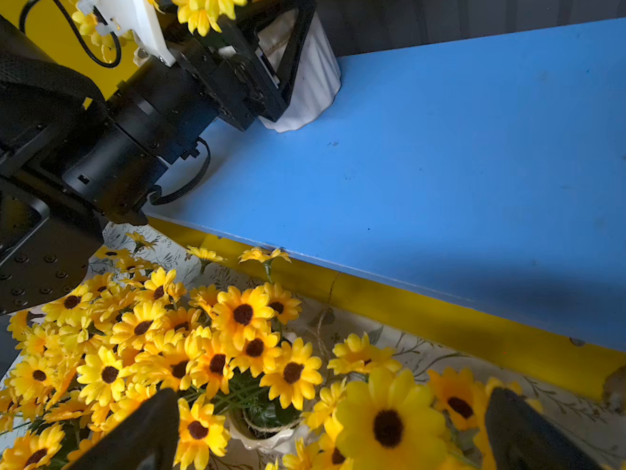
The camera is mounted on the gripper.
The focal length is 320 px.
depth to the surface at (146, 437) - 76 millimeters
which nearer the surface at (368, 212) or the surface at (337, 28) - the surface at (368, 212)
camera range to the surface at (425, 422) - 114 millimeters
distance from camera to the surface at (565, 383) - 226 millimeters
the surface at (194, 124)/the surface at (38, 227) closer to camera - the surface at (38, 227)
